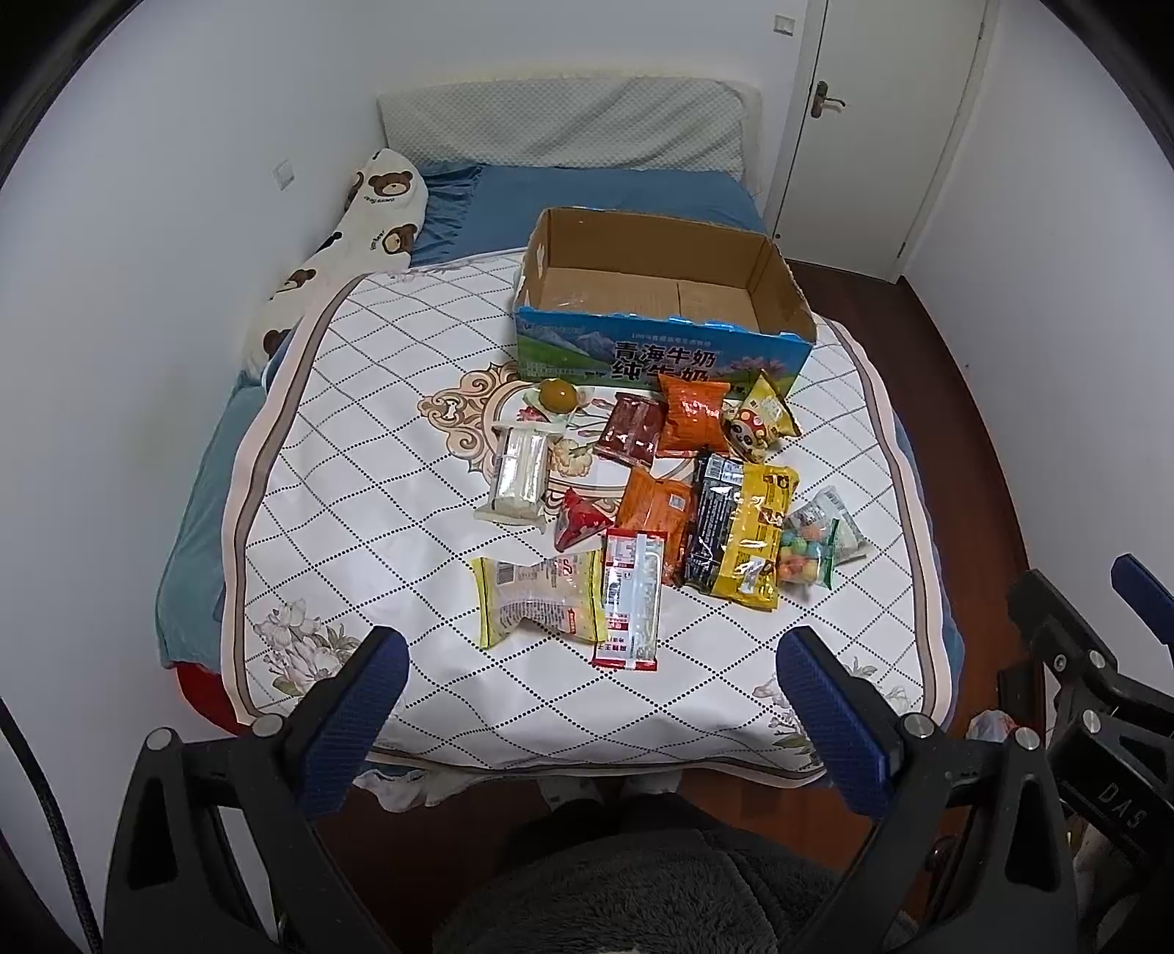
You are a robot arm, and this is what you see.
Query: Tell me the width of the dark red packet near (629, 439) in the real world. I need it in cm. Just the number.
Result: 5.4
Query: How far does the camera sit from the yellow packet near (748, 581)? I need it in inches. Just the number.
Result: 14.9
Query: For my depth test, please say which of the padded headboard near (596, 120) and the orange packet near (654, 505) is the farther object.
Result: padded headboard
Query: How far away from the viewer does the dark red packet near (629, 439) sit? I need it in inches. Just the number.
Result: 17.8
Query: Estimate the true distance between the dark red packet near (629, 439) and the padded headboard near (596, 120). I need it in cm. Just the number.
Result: 161.8
